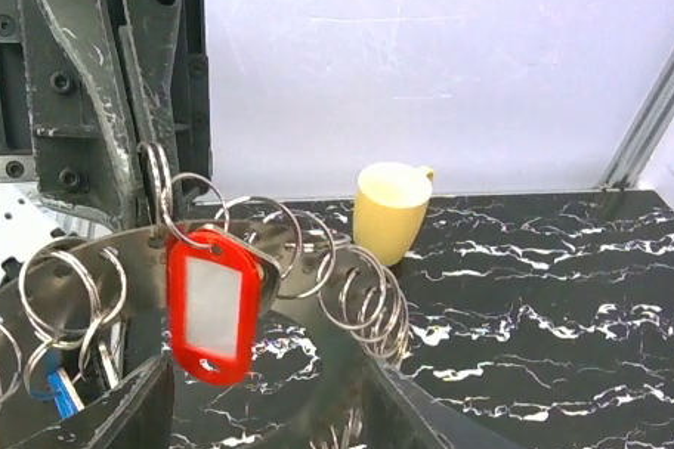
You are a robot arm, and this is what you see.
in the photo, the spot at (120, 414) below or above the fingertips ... below
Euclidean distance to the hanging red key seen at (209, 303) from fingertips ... 3 cm
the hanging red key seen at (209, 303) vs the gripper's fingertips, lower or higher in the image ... higher
